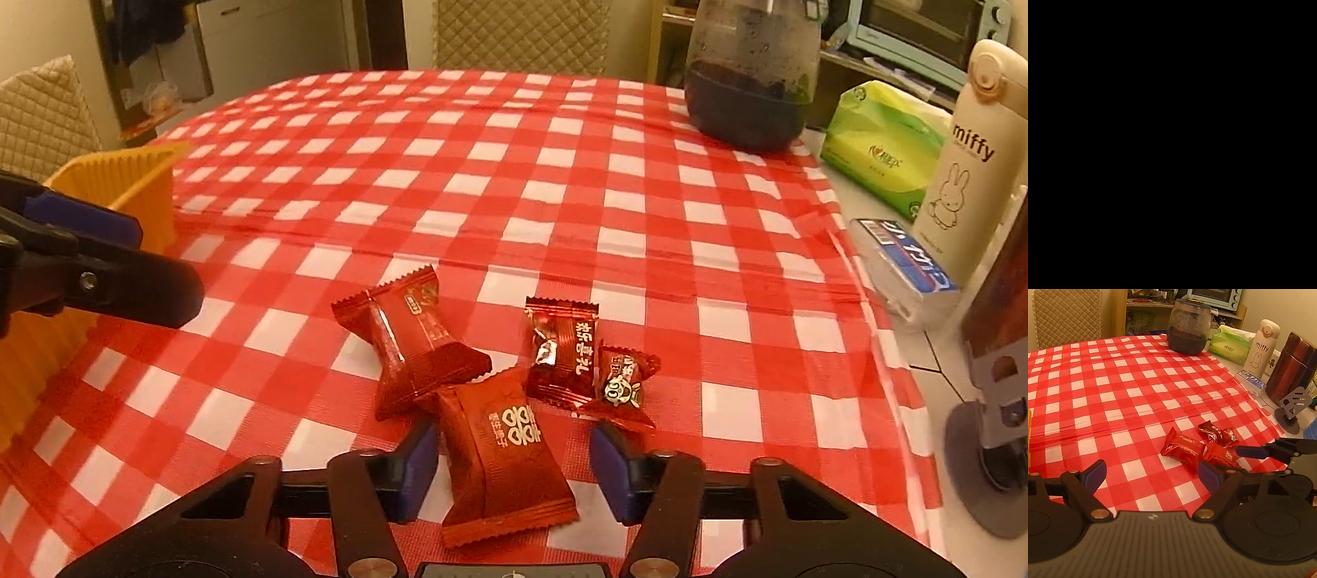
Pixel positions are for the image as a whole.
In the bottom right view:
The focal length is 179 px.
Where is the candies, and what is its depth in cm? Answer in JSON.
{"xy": [1182, 450], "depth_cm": 24.3}
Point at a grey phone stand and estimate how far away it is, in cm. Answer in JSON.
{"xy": [1291, 409], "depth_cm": 31.8}
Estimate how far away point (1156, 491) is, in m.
0.222
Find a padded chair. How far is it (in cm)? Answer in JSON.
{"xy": [1066, 313], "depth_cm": 83.8}
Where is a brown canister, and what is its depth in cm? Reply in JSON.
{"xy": [1292, 365], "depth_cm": 33.1}
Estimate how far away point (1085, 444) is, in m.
0.257
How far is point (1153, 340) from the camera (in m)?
0.558
